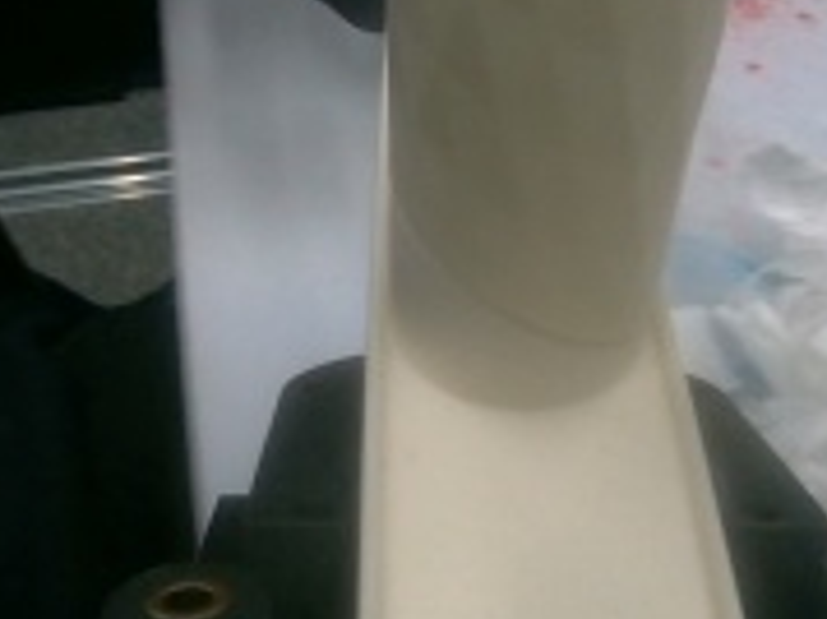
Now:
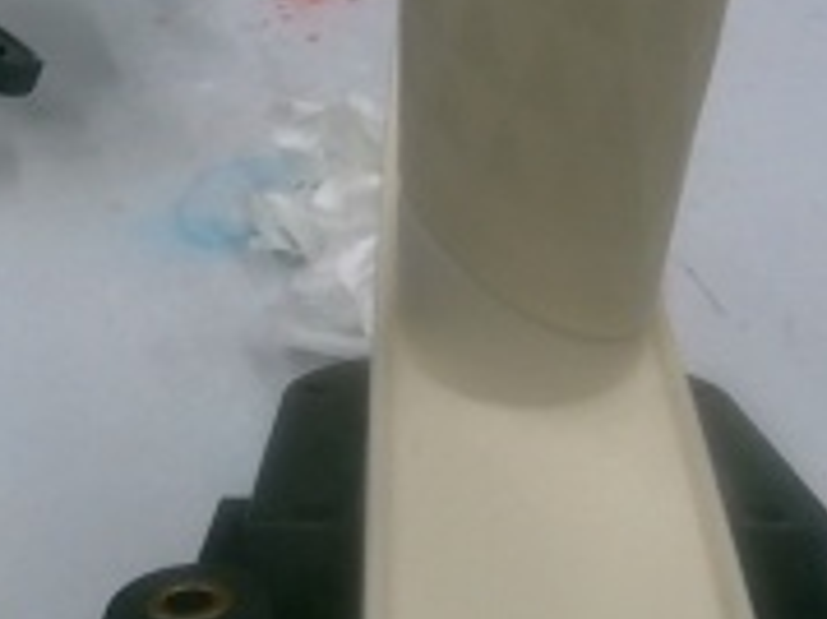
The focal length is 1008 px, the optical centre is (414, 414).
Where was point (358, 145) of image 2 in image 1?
[825, 235]
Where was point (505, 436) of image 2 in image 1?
moved
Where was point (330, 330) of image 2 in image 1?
hidden
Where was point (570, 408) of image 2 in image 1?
moved
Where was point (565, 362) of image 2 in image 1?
moved
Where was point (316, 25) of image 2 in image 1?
[755, 50]
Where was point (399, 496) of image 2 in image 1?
moved
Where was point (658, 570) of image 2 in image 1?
moved
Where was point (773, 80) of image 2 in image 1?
out of view
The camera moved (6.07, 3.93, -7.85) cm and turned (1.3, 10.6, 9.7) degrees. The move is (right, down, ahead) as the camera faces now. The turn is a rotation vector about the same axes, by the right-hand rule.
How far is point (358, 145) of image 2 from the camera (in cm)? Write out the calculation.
Match in image 1: (825, 235)
Lens distortion: small
Without the rotation = (825, 235) rotated by (-1.3, -10.6, -9.7) degrees = (589, 219)
Shift in x = 589 − 358 = 231 px
Pixels from centre = 589 − 414 = 175 px
Depth = (focal length × move right − pixels from centre × move ahead) / shift = (1008 × 6.07 − 175 × (-7.85)) / 231 = (6118.56 − (-1373.75)) / 231 = 7492.31 / 231 = 32.4 cm
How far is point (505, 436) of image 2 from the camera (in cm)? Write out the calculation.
Match in image 1: it moved, so can't triangulate
Depth ≈ 8.8 cm
